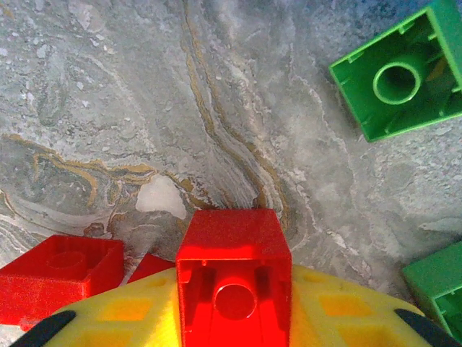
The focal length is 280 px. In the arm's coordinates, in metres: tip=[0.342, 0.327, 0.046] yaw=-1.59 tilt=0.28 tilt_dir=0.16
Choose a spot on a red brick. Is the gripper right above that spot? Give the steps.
Red brick: pixel (231, 246)
Going straight down, the gripper lands at: (235, 280)
Error right in the picture ≈ 0.000 m
Error up in the picture ≈ 0.016 m
Picture right, in the arm's axes = (cos(yaw), sin(yaw)) = (cos(-1.59), sin(-1.59)) = (-0.019, -1.000)
Picture up, in the arm's axes = (-sin(yaw), cos(yaw)) = (1.000, -0.019)
Move = error right × picture right + error up × picture up = 0.000 × (-0.019, -1.000) + 0.016 × (1.000, -0.019) = (0.016, 0.000) m
New position = tip + move = (0.342, 0.327) + (0.016, 0.000) = (0.358, 0.327) m
Length of the move = √(0.016² + 0.000²) = 0.016 m
Lined up (within 0.02 m)? 0.016 < 0.02, so yes
